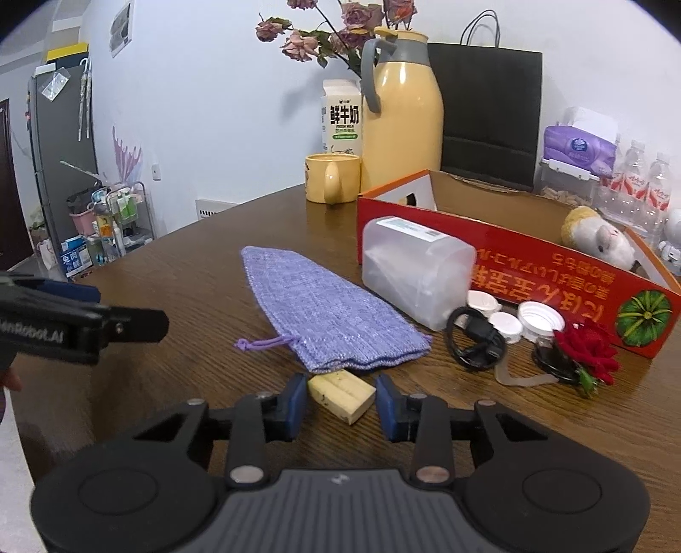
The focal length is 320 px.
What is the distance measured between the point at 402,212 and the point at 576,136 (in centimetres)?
40.7

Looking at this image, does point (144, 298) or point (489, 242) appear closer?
point (489, 242)

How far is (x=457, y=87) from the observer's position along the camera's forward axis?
460 mm

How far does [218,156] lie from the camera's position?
1027 millimetres

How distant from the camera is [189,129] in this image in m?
1.04

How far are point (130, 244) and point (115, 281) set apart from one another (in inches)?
63.17

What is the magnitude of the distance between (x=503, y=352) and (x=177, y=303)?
10.62 inches

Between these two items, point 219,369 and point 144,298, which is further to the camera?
point 144,298

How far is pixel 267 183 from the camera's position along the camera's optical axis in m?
0.96

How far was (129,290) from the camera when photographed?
284 millimetres

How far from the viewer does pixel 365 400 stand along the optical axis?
0.512ft

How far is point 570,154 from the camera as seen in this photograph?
38.0 cm

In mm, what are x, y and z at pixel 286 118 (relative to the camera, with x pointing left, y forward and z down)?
(163, 807, -557)

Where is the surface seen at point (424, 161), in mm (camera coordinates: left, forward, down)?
(-134, 459, -234)

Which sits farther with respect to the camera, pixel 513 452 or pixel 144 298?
pixel 144 298

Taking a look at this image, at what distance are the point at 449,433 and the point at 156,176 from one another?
173.7cm

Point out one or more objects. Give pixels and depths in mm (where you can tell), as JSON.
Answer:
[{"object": "small pale yellow block", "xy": [341, 394], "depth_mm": 157}, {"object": "clear plastic container", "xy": [415, 277]}, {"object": "red rose", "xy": [590, 349], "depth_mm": 162}, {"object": "brown table", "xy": [213, 272], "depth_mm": 313}, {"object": "red cardboard box", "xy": [532, 260], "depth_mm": 219}, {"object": "plush toy", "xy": [596, 243], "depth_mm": 247}]

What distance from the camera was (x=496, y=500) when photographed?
1.79 inches
